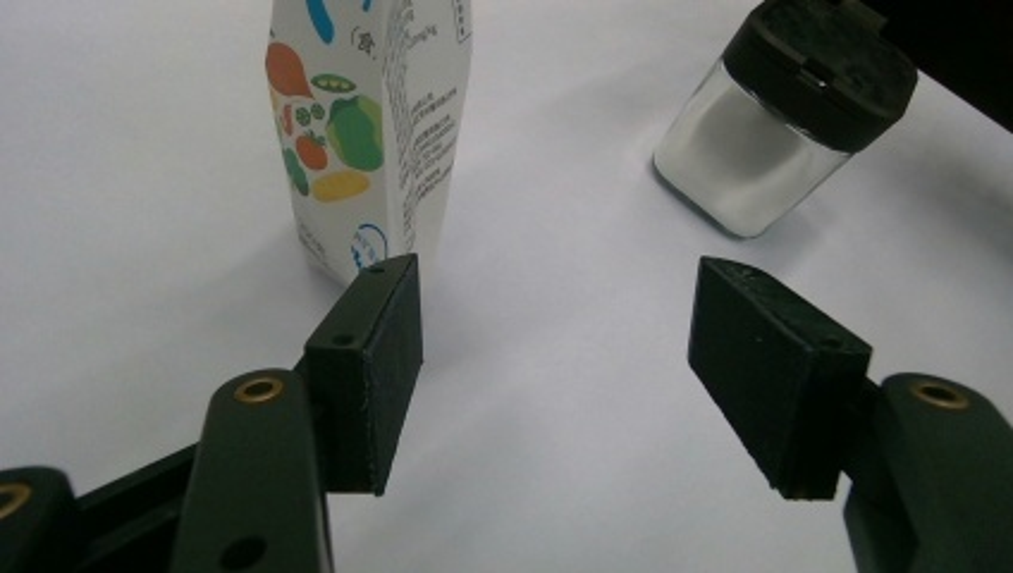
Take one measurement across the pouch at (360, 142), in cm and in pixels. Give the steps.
Actual size ~ 5.1 cm
Opposite edges: (280, 142), (455, 142)
Size in pixels = 455 - 280 = 175 px
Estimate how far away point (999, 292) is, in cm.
31.6
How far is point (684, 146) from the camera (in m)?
0.252
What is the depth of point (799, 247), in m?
0.281
